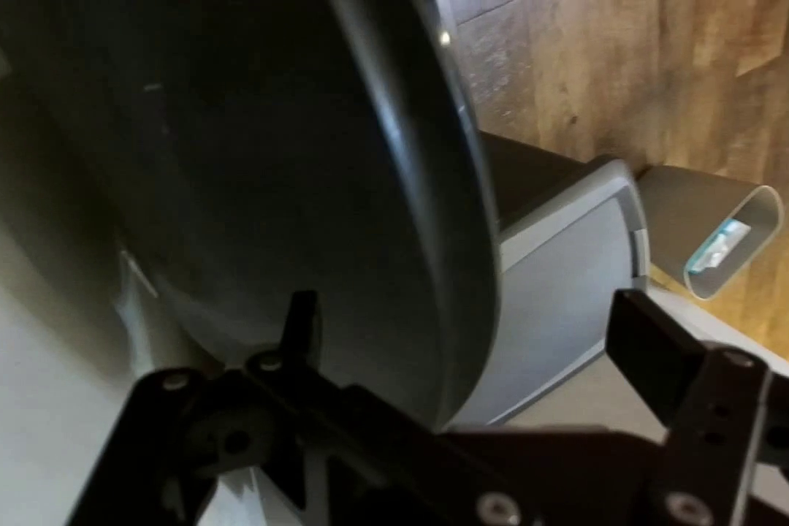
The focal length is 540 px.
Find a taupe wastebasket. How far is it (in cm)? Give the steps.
Pixel: (679, 208)
Opposite edges: (690, 291), (715, 175)
Size in the image = √((715 - 690)² + (291 - 175)²) = 119 px
Actual size ≈ 30.8 cm
Distance from the camera = focal length · actual size / size in the image = 540 · 30.8 / 119 = 139.8 cm
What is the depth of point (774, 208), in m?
1.315
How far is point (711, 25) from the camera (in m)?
1.333
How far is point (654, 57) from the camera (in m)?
1.309
